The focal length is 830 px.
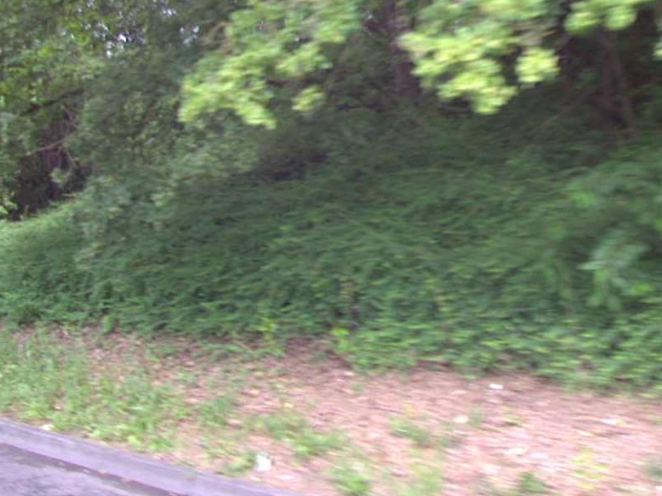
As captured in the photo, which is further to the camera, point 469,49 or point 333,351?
point 333,351

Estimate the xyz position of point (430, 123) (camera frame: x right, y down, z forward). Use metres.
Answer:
(1.20, -1.47, 10.11)

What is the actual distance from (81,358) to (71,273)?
2.17 m

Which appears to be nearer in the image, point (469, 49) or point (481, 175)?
point (469, 49)

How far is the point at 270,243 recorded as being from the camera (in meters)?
8.14

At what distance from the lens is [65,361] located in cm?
804

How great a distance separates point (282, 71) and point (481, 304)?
230 centimetres

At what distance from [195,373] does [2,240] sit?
249 inches

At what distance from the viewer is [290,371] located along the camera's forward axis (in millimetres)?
6722

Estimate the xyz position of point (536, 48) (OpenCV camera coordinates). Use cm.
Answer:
(103, -98, 422)

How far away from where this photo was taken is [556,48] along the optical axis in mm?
4256

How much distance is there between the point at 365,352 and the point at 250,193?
4.22 meters

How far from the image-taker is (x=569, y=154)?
7842 millimetres

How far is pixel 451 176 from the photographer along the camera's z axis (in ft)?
25.3

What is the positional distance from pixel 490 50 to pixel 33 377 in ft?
17.0

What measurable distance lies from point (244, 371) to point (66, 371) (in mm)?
2011

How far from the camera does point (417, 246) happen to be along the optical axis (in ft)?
23.5

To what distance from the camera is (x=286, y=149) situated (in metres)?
11.6

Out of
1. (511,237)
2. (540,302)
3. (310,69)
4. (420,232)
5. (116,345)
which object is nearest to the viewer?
(310,69)

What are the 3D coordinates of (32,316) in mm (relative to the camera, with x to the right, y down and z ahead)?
(-3601, 810, 9873)

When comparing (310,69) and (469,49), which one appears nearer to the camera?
(469,49)

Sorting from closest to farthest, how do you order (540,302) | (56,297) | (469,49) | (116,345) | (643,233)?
(469,49) < (643,233) < (540,302) < (116,345) < (56,297)

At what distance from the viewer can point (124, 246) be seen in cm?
768
